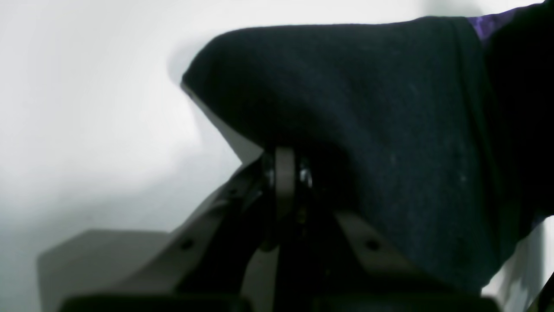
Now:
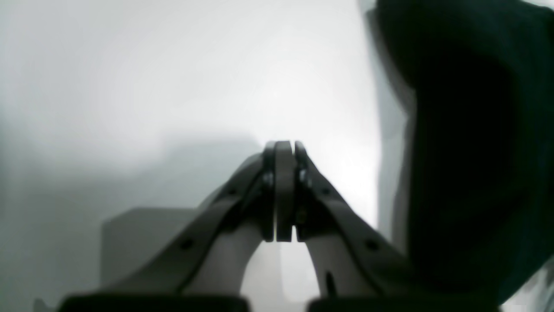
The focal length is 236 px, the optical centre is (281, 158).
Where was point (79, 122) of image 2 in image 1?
out of view
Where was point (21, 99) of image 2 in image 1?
out of view
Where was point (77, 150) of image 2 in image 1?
out of view
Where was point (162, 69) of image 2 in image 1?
out of view
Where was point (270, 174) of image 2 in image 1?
on the gripper
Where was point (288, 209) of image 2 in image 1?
on the gripper
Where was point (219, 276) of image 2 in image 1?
on the gripper
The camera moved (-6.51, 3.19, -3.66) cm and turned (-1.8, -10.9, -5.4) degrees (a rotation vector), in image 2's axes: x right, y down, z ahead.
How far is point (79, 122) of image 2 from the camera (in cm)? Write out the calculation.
In image 1: out of view, so can't triangulate
Estimated depth ≈ 11.5 cm
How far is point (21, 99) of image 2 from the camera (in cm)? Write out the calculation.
In image 1: out of view, so can't triangulate
Estimated depth ≈ 11.1 cm
